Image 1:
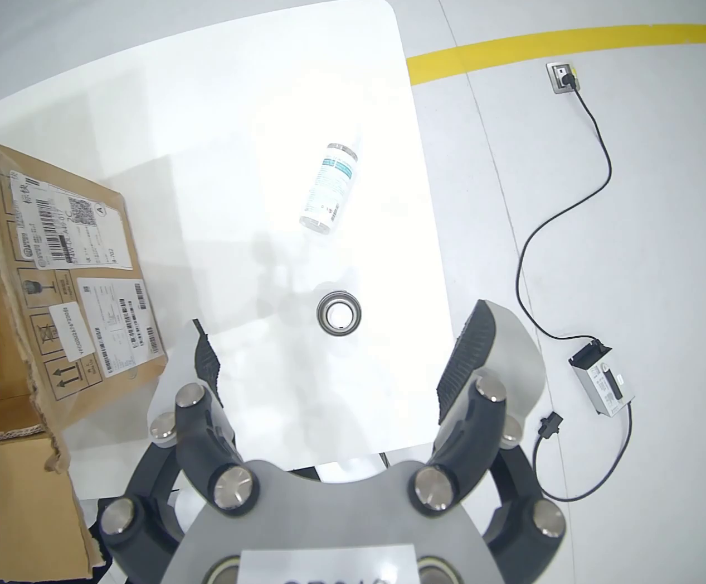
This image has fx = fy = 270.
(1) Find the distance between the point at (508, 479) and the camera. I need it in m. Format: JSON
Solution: {"answer_m": 0.073}
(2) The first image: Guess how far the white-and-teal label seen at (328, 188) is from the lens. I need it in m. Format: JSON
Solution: {"answer_m": 0.298}
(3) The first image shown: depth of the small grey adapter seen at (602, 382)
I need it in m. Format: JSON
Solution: {"answer_m": 0.945}
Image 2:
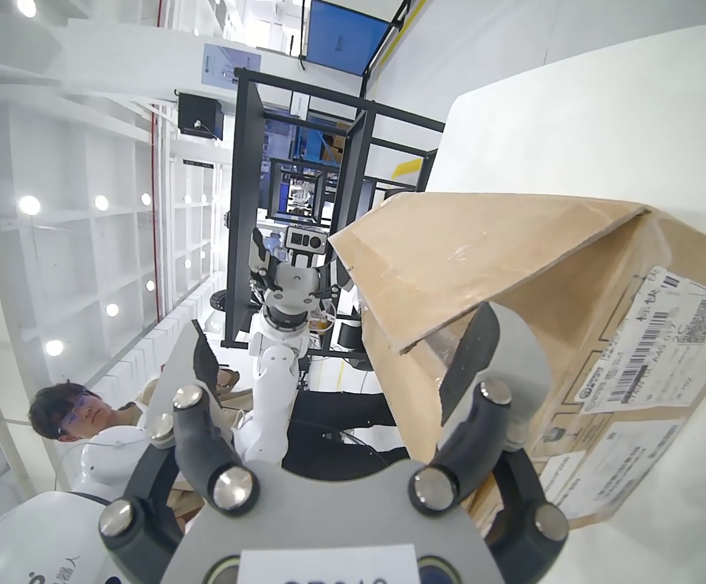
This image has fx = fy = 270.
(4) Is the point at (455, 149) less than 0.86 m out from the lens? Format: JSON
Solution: {"answer": true}
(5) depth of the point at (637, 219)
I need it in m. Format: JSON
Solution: {"answer_m": 0.120}
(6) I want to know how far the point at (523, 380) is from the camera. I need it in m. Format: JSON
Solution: {"answer_m": 0.076}
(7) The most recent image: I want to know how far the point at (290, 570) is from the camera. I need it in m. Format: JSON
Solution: {"answer_m": 0.046}
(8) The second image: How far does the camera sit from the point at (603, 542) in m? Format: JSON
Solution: {"answer_m": 0.219}
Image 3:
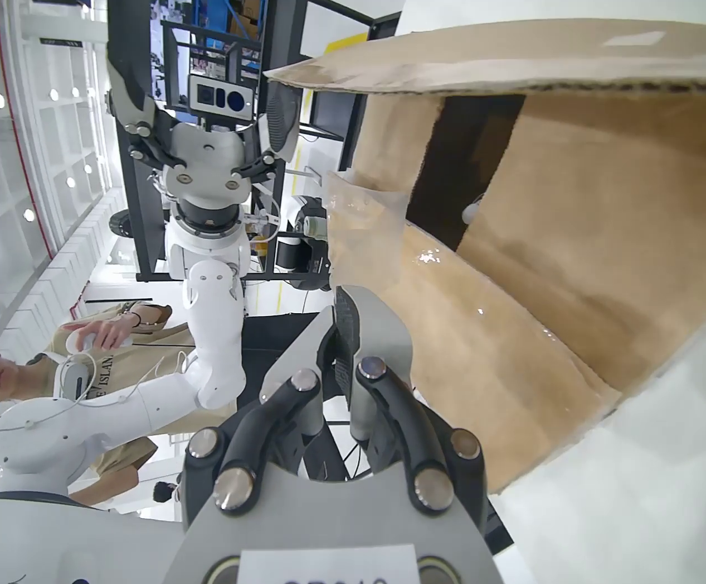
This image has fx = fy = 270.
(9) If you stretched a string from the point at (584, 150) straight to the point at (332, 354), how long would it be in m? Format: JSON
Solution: {"answer_m": 0.150}
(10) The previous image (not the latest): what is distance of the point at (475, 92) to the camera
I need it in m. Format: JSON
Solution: {"answer_m": 0.514}
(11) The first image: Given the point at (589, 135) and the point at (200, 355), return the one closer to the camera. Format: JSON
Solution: {"answer": "point at (200, 355)"}
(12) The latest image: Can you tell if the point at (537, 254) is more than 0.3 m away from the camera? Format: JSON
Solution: {"answer": false}
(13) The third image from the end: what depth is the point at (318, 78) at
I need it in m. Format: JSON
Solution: {"answer_m": 0.327}
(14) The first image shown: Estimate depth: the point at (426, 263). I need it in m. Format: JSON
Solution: {"answer_m": 0.351}
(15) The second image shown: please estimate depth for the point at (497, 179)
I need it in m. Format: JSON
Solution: {"answer_m": 0.433}
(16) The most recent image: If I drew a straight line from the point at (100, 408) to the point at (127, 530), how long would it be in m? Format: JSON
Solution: {"answer_m": 0.197}
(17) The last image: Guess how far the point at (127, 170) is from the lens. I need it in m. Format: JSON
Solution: {"answer_m": 0.535}
